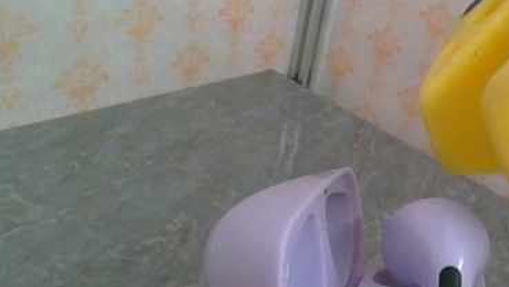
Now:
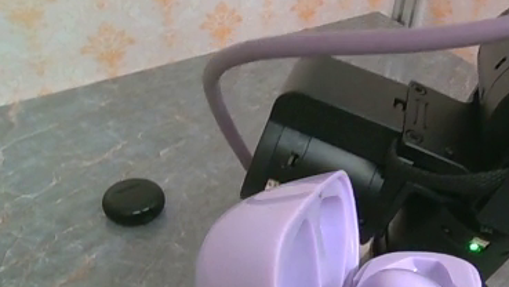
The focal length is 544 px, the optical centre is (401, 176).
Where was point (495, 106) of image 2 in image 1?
moved
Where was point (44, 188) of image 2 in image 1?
out of view
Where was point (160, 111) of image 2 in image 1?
out of view
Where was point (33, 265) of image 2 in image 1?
out of view
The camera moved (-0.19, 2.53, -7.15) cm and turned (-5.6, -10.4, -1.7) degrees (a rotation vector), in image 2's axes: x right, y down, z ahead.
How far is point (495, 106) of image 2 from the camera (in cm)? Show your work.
In image 1: it moved, so can't triangulate
Estimated depth ≈ 18.6 cm
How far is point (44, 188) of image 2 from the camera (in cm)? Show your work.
In image 1: out of view, so can't triangulate
Estimated depth ≈ 47.4 cm
